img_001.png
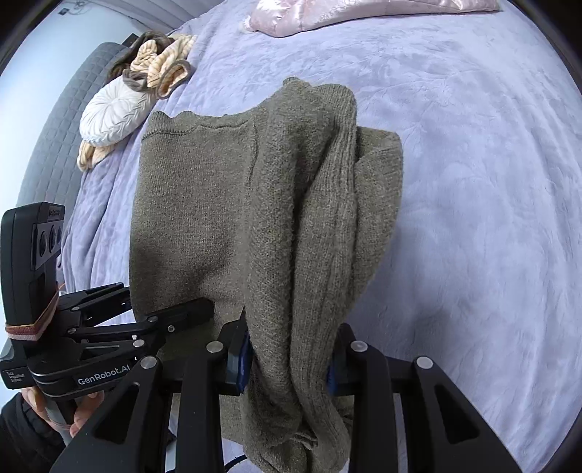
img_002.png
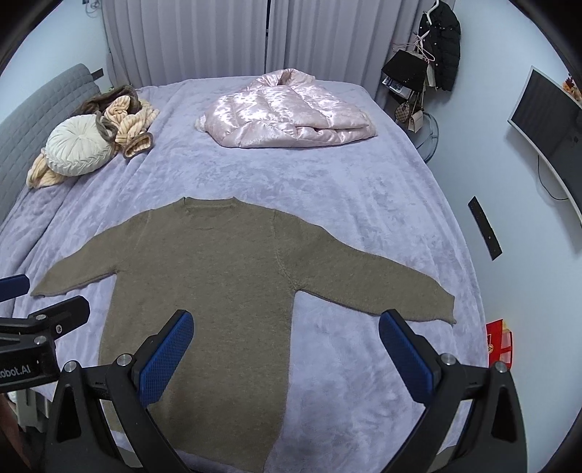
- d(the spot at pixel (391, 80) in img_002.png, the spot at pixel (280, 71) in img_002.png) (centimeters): 95.0
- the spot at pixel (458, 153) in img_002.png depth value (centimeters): 109.6
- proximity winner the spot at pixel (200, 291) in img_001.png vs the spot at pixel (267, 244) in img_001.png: spot at pixel (267, 244) in img_001.png
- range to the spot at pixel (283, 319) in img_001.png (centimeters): 8.0
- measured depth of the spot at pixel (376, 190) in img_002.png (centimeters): 56.3
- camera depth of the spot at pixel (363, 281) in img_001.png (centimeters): 8.2
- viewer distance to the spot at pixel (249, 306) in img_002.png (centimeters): 40.3
